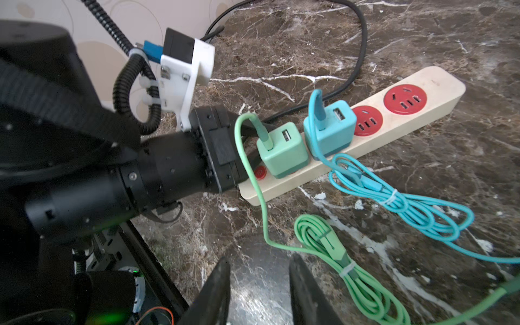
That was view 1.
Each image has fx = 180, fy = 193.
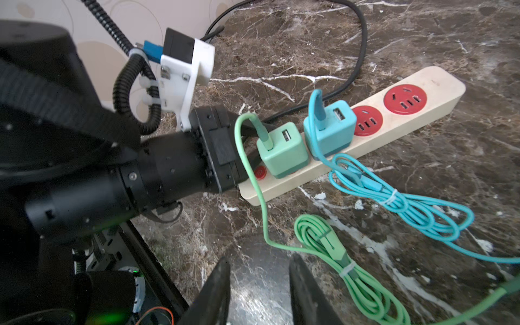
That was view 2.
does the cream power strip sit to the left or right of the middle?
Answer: right
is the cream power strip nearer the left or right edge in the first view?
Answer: right
